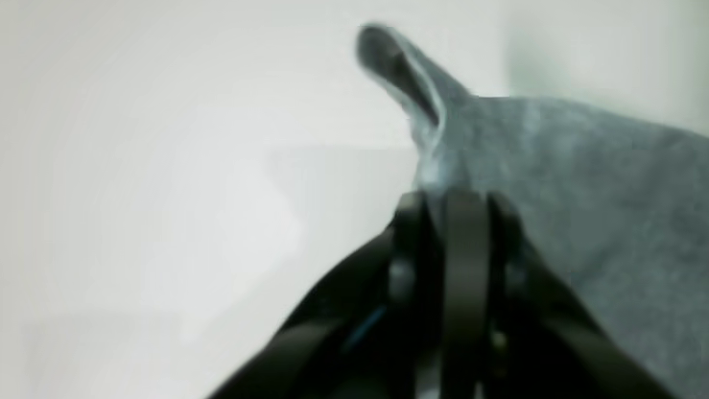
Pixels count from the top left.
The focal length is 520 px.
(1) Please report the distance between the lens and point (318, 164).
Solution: roughly 20.8 cm
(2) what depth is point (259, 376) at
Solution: roughly 7.2 cm
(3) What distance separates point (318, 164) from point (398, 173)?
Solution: roughly 3.1 cm
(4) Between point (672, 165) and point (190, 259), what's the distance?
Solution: roughly 18.4 cm
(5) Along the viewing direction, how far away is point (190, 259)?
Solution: roughly 20.7 cm
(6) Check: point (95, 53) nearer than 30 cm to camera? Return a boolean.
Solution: true
